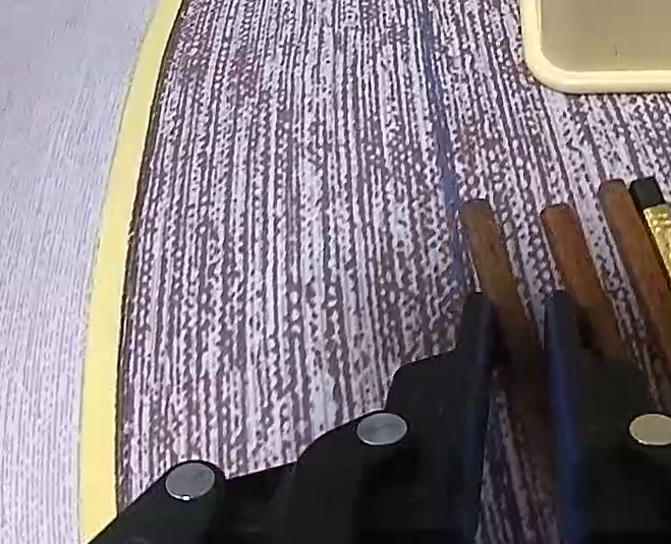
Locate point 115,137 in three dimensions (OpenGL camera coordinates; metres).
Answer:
(-0.068, 0.036, -0.178)

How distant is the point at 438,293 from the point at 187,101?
9.6 cm

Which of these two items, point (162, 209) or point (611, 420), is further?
point (162, 209)

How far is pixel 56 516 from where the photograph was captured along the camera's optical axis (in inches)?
5.17

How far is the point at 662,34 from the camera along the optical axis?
0.128m

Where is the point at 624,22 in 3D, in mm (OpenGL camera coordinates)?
(67, 59, -128)

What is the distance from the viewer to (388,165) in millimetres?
152

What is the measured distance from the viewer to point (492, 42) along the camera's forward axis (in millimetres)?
164

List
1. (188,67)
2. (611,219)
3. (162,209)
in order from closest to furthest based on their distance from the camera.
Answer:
(611,219), (162,209), (188,67)

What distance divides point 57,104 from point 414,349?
145 mm

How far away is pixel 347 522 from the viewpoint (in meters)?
0.069

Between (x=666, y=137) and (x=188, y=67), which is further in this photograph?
(x=188, y=67)

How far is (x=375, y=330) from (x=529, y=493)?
1.84 inches

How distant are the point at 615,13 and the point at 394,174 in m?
0.066

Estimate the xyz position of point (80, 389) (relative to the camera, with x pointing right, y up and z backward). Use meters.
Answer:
(-0.064, -0.031, -0.144)

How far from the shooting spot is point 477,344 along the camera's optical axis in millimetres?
103

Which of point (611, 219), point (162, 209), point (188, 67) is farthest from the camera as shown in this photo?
point (188, 67)

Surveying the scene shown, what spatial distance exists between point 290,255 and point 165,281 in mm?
33

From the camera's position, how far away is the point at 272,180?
158 millimetres

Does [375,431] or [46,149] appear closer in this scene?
[375,431]

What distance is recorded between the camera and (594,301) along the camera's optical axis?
12.1 centimetres

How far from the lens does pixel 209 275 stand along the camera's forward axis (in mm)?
150

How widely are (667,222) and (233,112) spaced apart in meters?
0.118
